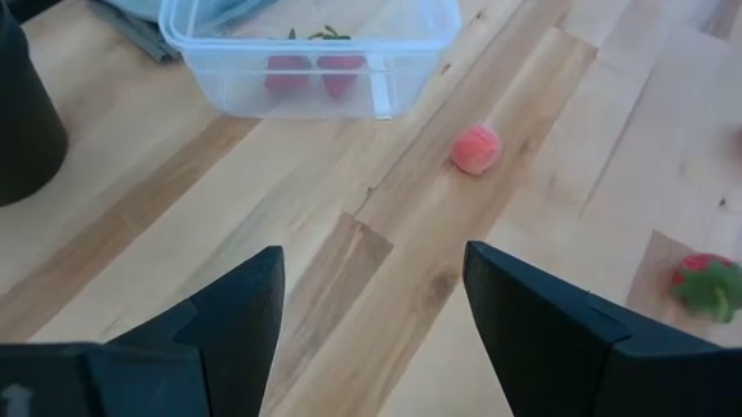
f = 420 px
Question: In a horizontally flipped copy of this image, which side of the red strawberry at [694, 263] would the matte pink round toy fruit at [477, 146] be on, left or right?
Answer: right

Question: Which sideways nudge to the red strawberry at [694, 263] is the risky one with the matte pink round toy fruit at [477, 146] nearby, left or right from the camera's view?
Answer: left

